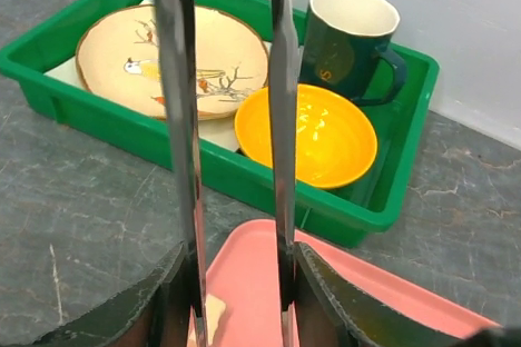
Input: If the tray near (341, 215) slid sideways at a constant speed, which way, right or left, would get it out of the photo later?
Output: Left.
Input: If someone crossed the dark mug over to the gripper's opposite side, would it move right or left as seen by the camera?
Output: Left.
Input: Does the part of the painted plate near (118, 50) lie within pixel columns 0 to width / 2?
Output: Yes.
